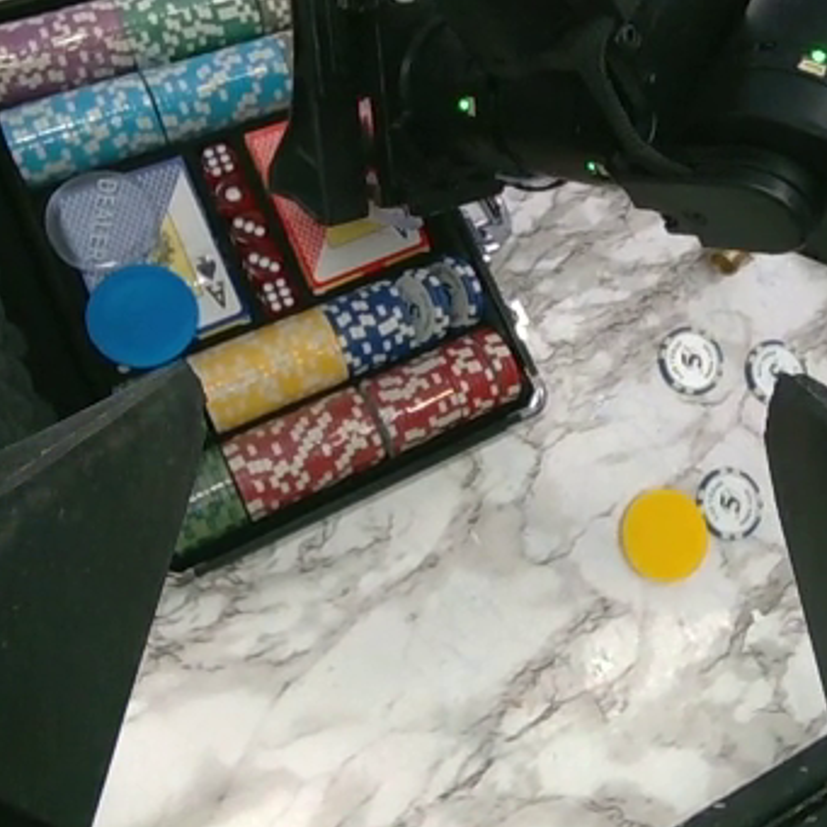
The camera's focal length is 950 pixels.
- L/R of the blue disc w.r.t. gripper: left
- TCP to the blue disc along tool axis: 0.19 m
